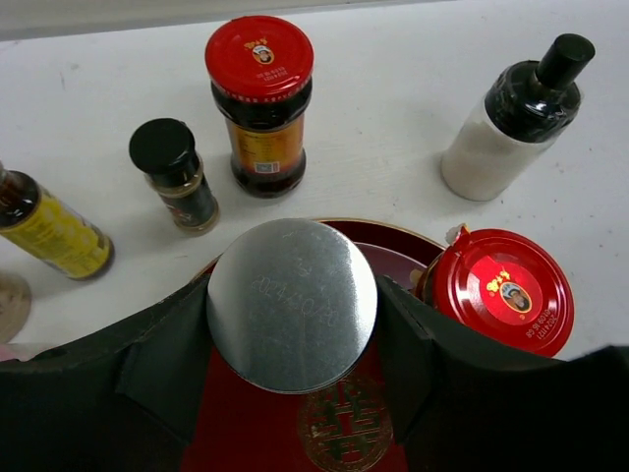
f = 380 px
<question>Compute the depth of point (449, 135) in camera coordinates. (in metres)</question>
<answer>It's roughly 0.380 metres from the lens.</answer>
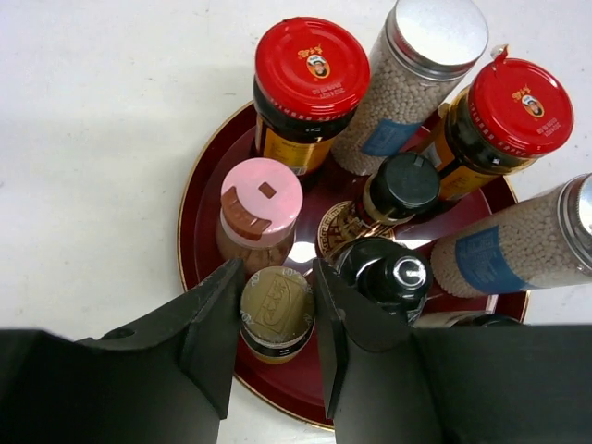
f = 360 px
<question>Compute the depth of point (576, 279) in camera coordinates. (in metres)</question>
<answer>It's roughly 0.202 metres from the lens.</answer>
